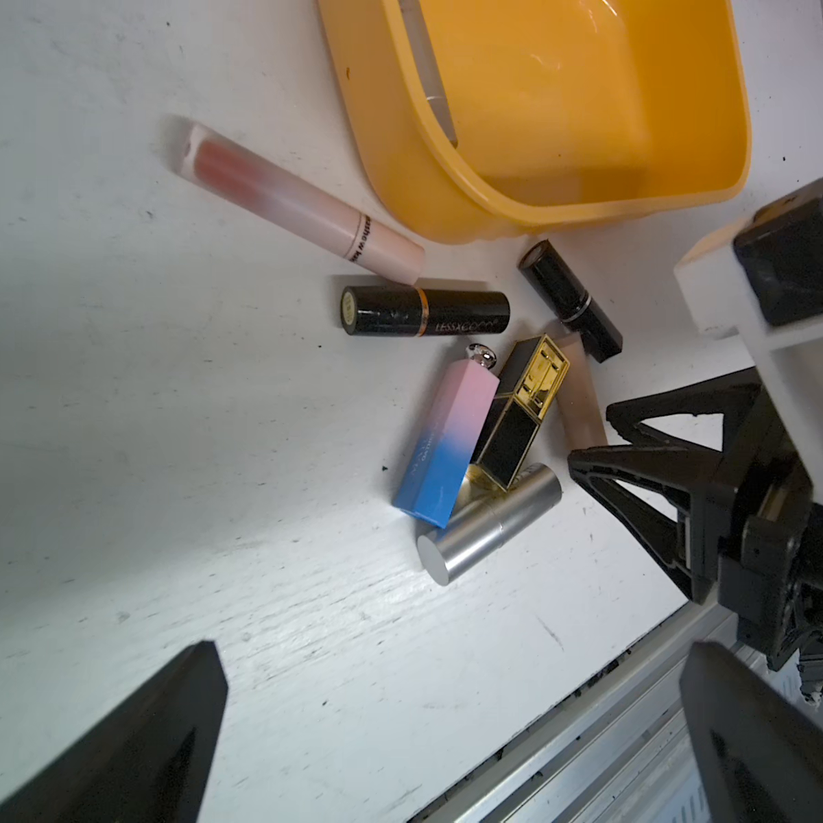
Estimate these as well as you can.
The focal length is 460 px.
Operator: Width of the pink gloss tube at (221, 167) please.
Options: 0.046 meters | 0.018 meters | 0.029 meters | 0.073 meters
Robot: 0.018 meters
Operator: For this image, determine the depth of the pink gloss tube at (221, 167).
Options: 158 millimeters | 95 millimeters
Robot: 158 millimeters
